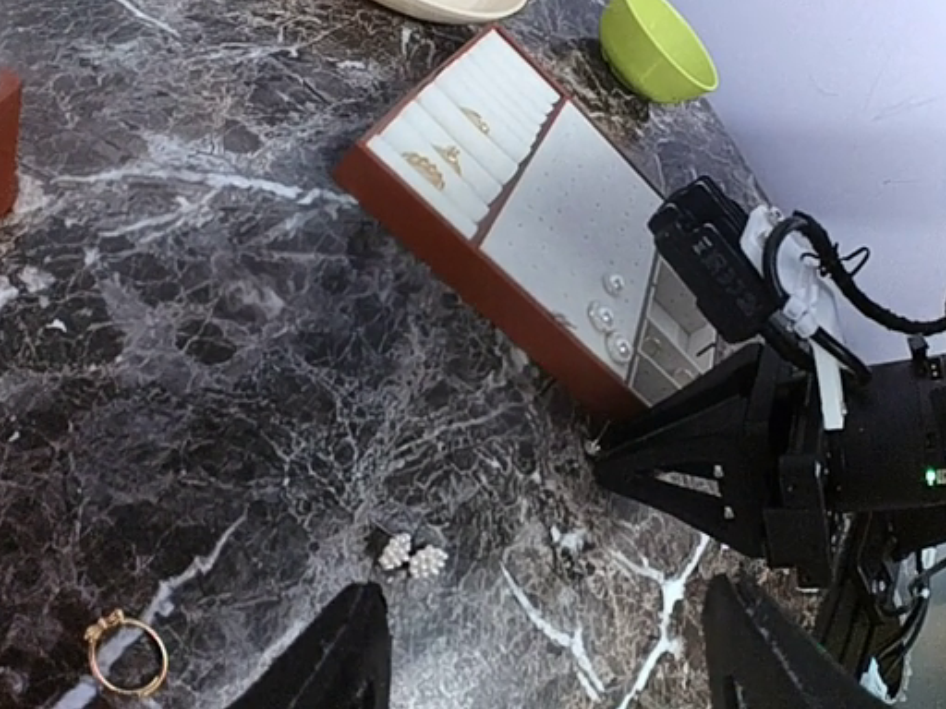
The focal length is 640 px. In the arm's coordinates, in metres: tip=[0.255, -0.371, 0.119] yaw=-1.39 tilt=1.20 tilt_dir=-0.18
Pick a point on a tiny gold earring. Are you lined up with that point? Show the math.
Tiny gold earring: pixel (422, 163)
Where the gripper would land if lowered straight down: (300, 629)
Offset right in the picture: about 0.007 m
Offset up in the picture: about 0.172 m
Picture right, in the arm's axes = (cos(yaw), sin(yaw)) = (cos(-1.39), sin(-1.39)) = (0.180, -0.984)
Picture up, in the arm's axes = (-sin(yaw), cos(yaw)) = (0.984, 0.180)
Move = offset right * picture right + offset up * picture up = 0.007 * (0.180, -0.984) + 0.172 * (0.984, 0.180) = (0.171, 0.024) m
New position = tip + move = (0.255, -0.371) + (0.171, 0.024) = (0.426, -0.347) m
Distance to move = sqrt(0.171^2 + 0.024^2) = 0.173 m
Lined up (within 0.02 m)? 0.173 >= 0.02, so no
